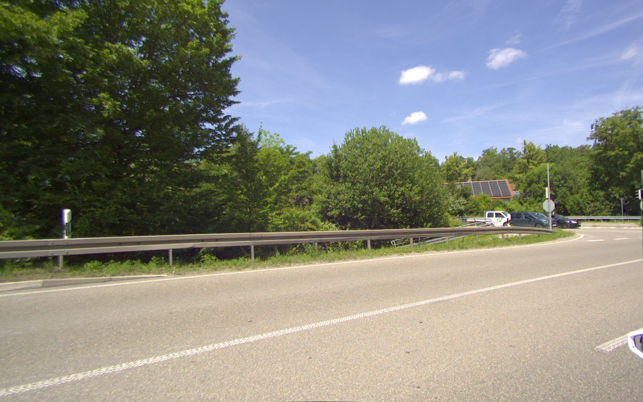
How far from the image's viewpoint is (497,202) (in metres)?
59.5

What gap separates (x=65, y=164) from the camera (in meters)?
8.59

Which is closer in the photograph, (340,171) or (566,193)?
(340,171)

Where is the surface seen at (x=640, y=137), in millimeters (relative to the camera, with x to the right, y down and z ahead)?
(41048, -8240, 42716)

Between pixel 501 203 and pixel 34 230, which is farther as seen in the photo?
pixel 501 203

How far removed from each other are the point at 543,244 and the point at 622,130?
43.6m

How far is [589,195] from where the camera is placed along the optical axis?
46.3m

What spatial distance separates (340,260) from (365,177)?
12198 millimetres

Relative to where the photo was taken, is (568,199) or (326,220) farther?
(568,199)

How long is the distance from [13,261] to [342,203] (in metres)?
15.2

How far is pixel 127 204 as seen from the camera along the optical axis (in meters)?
10.1

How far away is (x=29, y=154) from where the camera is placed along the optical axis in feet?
27.2

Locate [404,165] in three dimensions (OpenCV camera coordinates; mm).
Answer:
(5275, -2346, 21559)

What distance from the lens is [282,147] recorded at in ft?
111

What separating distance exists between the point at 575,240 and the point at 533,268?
30.6ft

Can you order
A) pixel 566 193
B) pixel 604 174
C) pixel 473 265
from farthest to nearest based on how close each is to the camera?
1. pixel 566 193
2. pixel 604 174
3. pixel 473 265

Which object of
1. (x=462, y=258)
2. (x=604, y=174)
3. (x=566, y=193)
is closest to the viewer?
(x=462, y=258)

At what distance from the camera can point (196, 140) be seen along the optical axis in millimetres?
10334

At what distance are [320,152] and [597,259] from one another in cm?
1691

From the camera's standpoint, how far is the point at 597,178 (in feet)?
154

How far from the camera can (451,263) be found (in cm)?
866

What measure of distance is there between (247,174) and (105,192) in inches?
188

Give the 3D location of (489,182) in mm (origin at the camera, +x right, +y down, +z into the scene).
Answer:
(35380, -4241, 70397)
